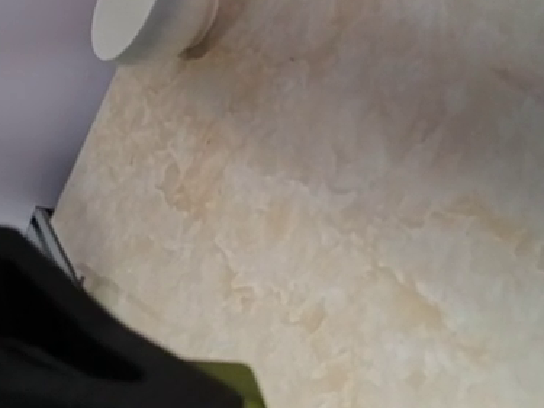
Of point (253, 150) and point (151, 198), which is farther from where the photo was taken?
point (151, 198)

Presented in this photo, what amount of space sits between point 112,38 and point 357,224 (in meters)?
0.284

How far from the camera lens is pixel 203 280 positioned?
18.93 inches

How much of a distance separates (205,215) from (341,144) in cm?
12.8

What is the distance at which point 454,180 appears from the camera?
13.49 inches

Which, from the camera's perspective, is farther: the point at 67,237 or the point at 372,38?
the point at 67,237

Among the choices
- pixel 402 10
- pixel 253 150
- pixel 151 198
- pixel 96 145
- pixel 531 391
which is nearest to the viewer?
pixel 531 391

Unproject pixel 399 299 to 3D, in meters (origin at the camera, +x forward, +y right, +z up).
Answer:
(0.350, 0.061, -0.045)

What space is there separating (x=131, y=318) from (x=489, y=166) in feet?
1.022

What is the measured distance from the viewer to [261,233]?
1.462 ft

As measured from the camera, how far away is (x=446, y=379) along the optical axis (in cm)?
31.8

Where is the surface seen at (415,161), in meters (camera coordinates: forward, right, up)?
(0.365, 0.071, 0.021)

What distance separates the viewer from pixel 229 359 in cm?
43.7

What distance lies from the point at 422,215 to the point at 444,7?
0.110m

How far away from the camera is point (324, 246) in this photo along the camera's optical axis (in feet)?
1.312

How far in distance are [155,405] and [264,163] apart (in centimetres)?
36.7

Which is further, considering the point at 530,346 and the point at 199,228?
the point at 199,228

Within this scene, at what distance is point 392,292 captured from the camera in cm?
35.4

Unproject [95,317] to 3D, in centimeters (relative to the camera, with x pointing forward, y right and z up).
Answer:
(12.6, -3.1, -2.0)

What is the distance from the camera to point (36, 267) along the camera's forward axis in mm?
137

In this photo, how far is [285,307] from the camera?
41.2cm

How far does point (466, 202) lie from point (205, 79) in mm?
270

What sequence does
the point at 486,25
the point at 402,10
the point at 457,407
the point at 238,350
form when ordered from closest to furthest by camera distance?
the point at 457,407
the point at 486,25
the point at 402,10
the point at 238,350
